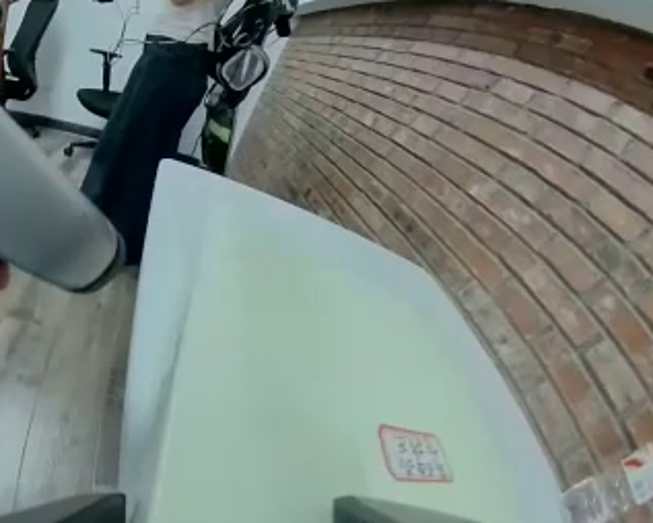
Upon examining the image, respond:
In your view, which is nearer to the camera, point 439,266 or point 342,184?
point 439,266

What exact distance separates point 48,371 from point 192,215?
86.5cm

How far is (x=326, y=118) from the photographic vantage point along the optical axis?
4.549 feet

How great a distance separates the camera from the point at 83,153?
1.806 m

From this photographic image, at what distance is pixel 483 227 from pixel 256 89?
2223mm

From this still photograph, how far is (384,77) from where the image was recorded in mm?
1140

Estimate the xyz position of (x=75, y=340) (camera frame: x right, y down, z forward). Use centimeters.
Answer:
(-84.8, 23.7, 80.4)

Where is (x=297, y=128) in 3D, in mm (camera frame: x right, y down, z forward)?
(-119, -672, 1599)

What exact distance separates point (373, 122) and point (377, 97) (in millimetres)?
109

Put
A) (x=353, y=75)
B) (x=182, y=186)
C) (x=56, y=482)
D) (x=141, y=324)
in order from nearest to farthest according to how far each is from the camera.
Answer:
1. (x=141, y=324)
2. (x=182, y=186)
3. (x=56, y=482)
4. (x=353, y=75)

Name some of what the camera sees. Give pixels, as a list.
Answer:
- folder (318,359)

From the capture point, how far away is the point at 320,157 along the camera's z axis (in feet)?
4.353

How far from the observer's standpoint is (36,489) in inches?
15.70

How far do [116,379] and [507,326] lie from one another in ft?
3.538

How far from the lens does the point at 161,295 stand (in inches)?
7.61

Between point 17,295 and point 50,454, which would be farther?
point 17,295

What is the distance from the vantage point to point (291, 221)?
476 mm

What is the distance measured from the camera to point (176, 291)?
206 millimetres
